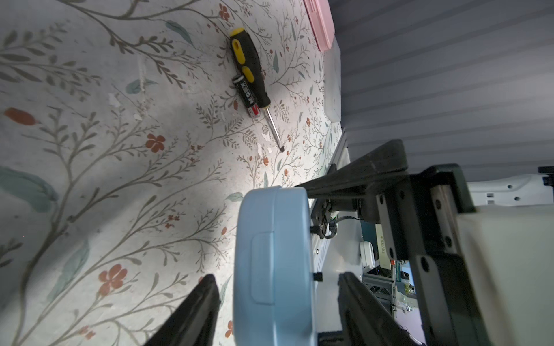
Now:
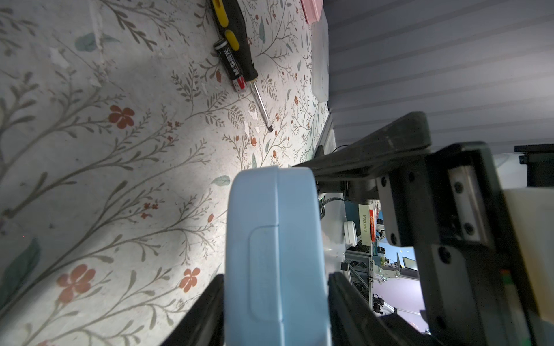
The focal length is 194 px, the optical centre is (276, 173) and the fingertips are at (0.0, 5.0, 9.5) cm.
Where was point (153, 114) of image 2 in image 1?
[180, 140]
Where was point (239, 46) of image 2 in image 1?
[254, 79]
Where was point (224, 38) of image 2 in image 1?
[241, 73]
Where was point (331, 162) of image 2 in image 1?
[326, 183]
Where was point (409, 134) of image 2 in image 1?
[388, 158]
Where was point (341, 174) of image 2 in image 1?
[339, 192]
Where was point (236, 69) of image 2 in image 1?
[251, 99]
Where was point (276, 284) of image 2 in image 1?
[270, 275]
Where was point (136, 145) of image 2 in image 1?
[165, 165]
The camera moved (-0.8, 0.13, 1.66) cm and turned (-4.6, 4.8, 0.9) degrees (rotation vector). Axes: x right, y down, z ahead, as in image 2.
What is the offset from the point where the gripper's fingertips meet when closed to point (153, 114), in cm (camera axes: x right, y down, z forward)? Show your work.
In image 1: (180, 140)
Lens distortion: small
With the camera's turn undone = (180, 140) rotated by (4.6, -4.8, -0.9) degrees = (156, 123)
Parallax in y = 123 − 114 = 9 px, too small to triangulate
Depth by eye ≈ 13.4 cm
Right of the camera ≈ -8.5 cm
Down from the camera ≈ -3.8 cm
From the fingertips = (right, down, depth) − fingertips = (-8.5, -3.8, 13.4) − (0.0, 5.0, 9.5) = (-8.5, -8.8, 3.9) cm
Would closing now pinch that exact spot? no
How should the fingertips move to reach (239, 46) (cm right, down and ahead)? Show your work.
In image 1: (254, 79)
Lens distortion: small, but non-square pixels can throw off triangulation
Depth by eye ≈ 19.7 cm
Right of the camera ≈ -3.7 cm
Down from the camera ≈ -12.0 cm
From the fingertips = (right, down, depth) − fingertips = (-3.7, -12.0, 19.7) − (0.0, 5.0, 9.5) = (-3.7, -17.0, 10.2) cm
Would closing now pinch that exact spot? no
